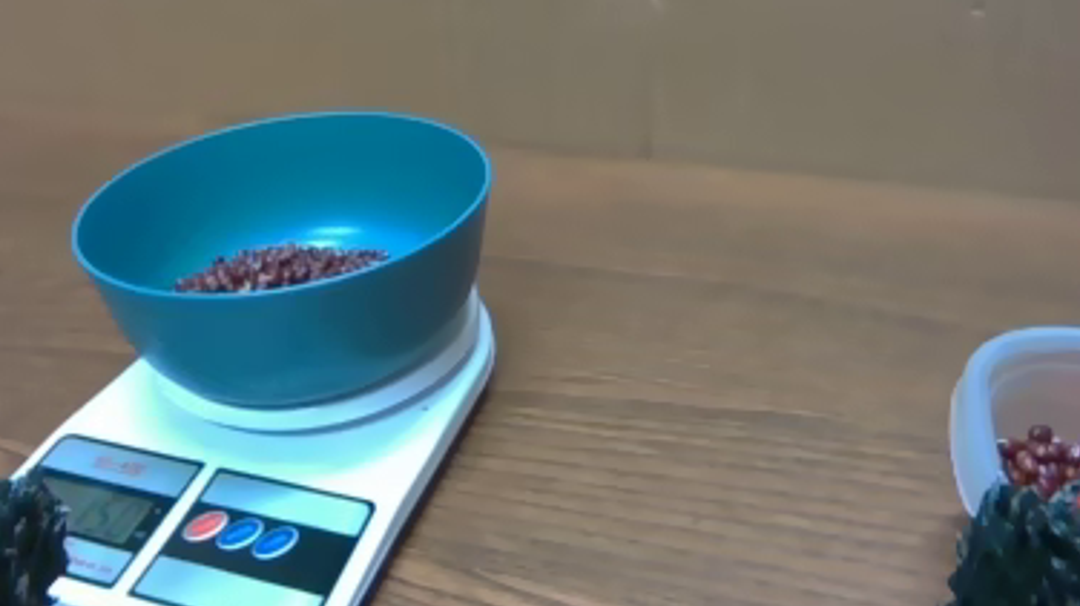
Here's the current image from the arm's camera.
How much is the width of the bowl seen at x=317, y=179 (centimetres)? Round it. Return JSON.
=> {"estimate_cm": 14}
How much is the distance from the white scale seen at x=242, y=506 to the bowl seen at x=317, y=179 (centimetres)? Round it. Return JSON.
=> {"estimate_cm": 17}
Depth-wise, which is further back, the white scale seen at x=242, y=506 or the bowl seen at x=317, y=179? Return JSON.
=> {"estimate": "bowl"}
